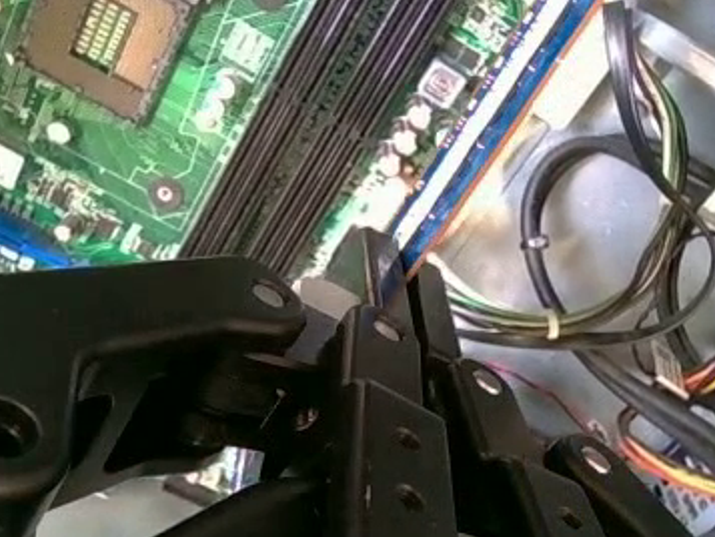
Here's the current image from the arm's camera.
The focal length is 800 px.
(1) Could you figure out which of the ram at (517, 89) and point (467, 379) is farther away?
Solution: The ram at (517, 89).
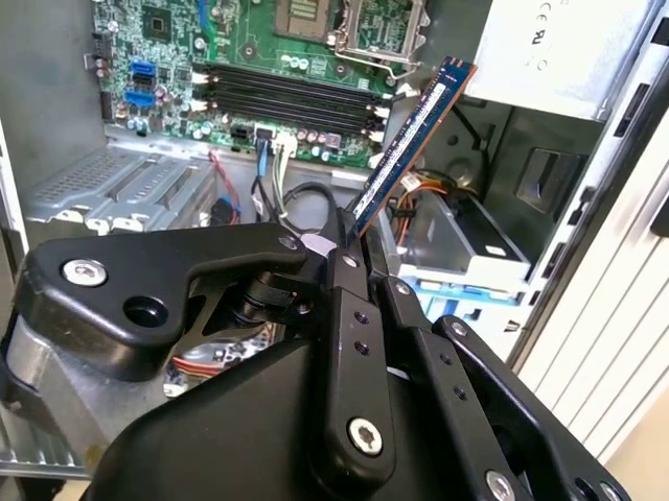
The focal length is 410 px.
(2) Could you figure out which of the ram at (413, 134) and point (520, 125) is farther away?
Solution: Point (520, 125).
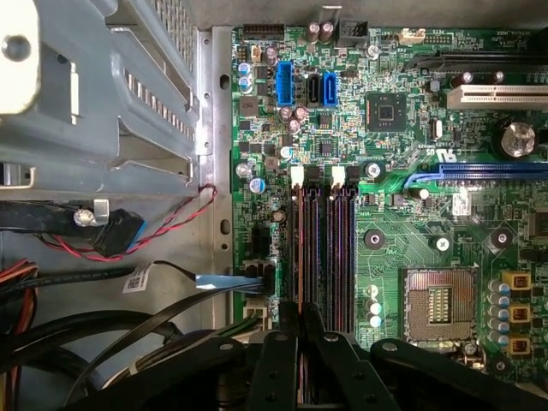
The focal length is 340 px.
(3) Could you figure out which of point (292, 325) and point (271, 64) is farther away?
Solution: Point (271, 64).
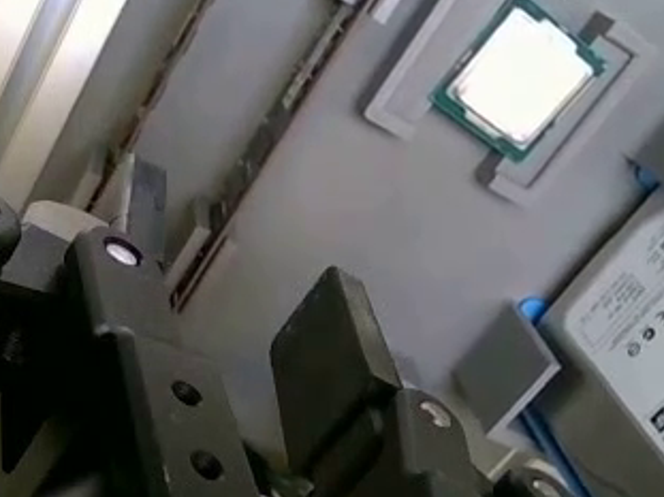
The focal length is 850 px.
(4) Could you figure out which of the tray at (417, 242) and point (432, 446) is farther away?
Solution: The tray at (417, 242).
